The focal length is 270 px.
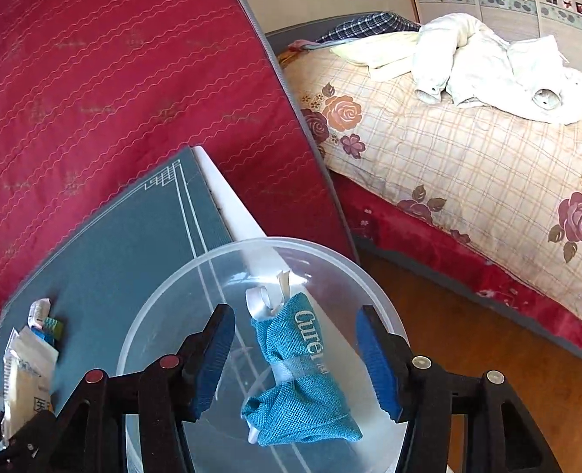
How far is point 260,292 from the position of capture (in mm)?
175

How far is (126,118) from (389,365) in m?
0.705

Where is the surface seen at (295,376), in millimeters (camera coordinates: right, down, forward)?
(2, 80, 138)

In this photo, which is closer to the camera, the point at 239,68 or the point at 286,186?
the point at 239,68

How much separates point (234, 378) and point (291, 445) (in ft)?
0.227

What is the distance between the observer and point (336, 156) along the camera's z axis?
841 millimetres

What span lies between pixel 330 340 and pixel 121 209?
0.453m

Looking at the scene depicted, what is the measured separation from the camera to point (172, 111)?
564 mm

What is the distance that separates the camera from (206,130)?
616 mm

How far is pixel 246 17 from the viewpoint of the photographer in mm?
549

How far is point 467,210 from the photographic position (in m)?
0.610

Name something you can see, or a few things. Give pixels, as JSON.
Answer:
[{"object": "teal mesh drawstring bag", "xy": [299, 385]}, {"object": "clear round plastic bowl", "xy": [154, 328]}]

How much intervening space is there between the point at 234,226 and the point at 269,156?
17.68 inches

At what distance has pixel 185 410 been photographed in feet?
0.198

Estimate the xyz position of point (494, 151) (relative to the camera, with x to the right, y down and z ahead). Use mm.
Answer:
(532, -224, 524)

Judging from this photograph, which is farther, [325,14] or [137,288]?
[325,14]

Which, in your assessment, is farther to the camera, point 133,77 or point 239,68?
point 239,68

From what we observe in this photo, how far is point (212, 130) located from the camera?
0.622 metres
